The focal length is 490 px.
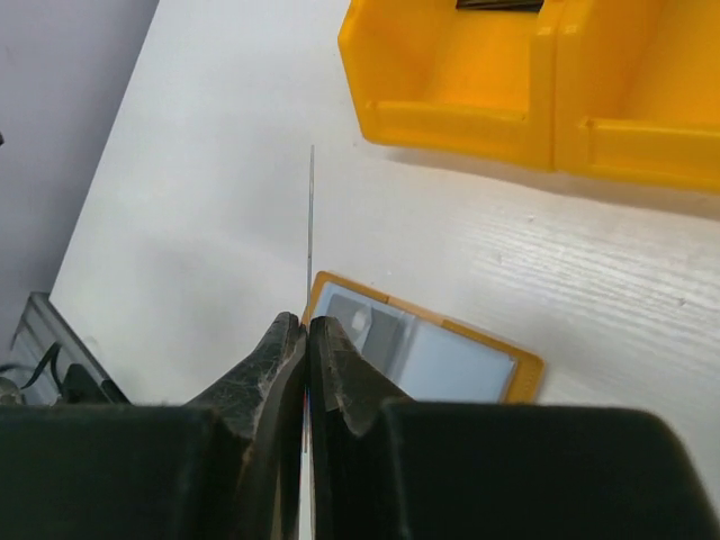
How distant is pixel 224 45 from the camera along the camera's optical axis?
47.4cm

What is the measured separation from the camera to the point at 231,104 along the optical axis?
17.64 inches

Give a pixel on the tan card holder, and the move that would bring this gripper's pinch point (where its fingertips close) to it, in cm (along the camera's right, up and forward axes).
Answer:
(518,377), offset (9.6, -3.7, 10.5)

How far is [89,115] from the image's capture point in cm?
60.7

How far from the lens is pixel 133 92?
57.7 cm

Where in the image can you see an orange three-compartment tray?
[450, 113]

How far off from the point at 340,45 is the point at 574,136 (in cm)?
13.6

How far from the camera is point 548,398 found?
0.806ft

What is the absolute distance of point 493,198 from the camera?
282 millimetres

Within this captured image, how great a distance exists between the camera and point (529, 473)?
0.107 feet

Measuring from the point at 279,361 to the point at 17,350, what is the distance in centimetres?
69.6

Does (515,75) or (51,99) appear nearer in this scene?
(515,75)

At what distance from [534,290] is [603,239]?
1.59 inches

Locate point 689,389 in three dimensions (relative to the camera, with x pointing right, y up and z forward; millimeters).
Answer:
(137, -50, 216)

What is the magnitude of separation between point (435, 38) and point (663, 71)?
133 mm

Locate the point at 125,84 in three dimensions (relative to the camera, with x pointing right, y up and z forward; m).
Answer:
(-0.318, 0.251, 0.627)

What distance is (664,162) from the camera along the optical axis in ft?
0.670

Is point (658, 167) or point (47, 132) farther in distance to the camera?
point (47, 132)

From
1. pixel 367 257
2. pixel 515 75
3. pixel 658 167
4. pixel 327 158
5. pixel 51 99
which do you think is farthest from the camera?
pixel 51 99
